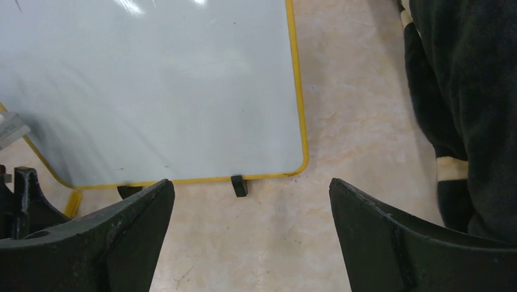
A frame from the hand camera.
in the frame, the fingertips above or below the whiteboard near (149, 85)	below
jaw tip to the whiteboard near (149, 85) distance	18.5 cm
